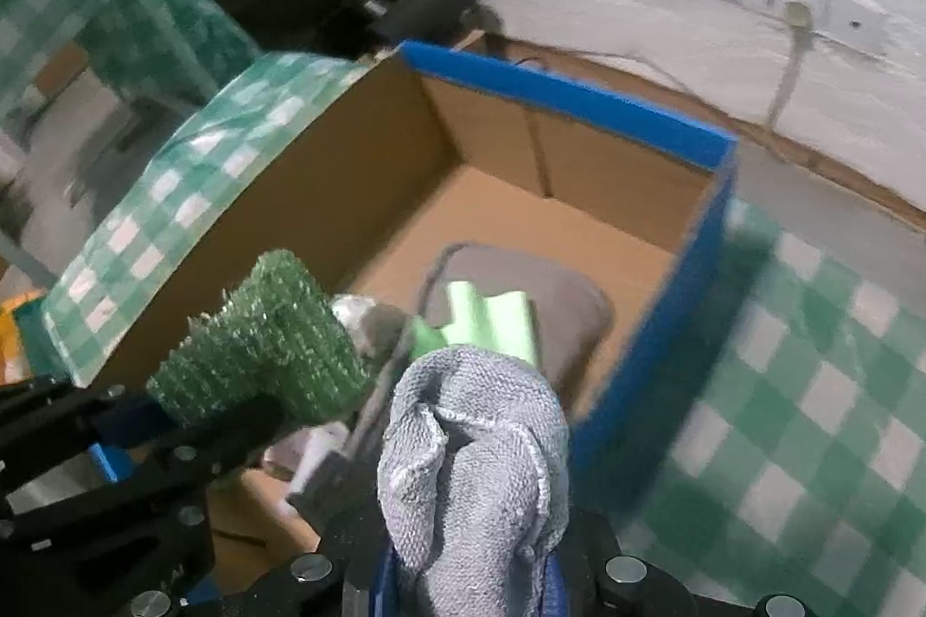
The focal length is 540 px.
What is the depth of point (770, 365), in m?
0.27
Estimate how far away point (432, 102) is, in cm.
35.1
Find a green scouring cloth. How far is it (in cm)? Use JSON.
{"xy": [277, 339], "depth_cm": 18.6}
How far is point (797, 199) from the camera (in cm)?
72.8
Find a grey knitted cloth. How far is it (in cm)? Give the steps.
Position in the image: (474, 455)
Endpoints: (379, 500), (568, 500)
Apparent span = 568 - 379 = 189 px
Actual span ≈ 3.4 cm
Depth = focal length * actual span / apparent span = 540 * 3.4 / 189 = 9.7 cm
